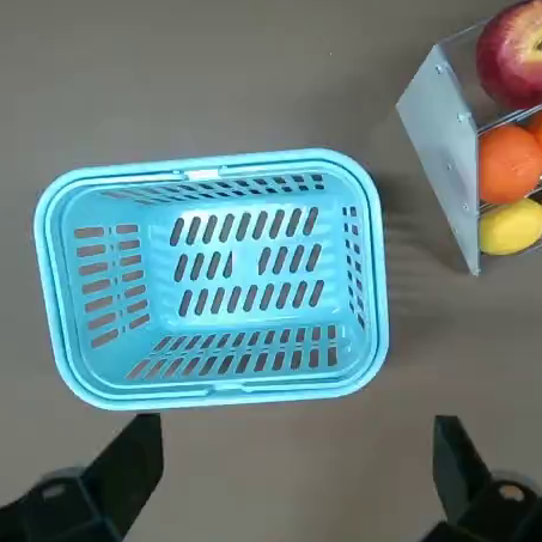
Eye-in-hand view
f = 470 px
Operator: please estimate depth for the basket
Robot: Depth: 45.1 centimeters.
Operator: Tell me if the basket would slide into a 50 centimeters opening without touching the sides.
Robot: Yes
